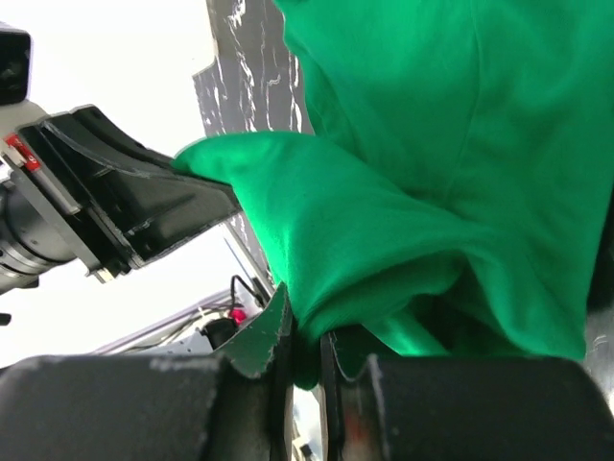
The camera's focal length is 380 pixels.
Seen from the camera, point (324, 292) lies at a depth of 10.5 cm.
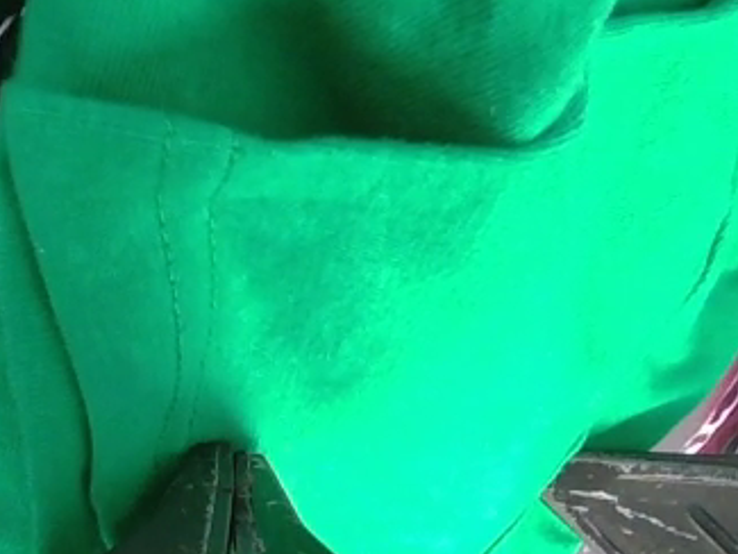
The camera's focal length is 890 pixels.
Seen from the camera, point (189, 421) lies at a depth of 12.3 cm.
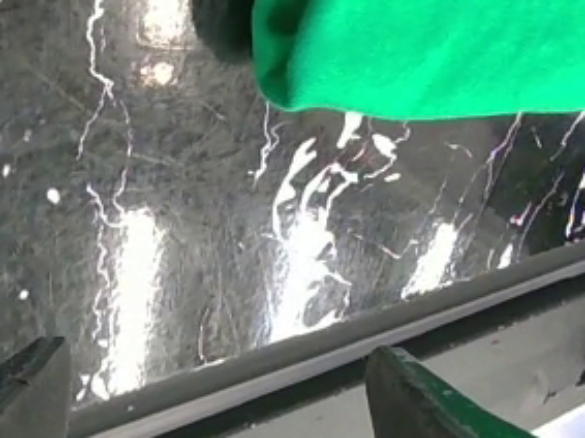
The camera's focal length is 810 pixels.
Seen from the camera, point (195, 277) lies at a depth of 24.1 cm.
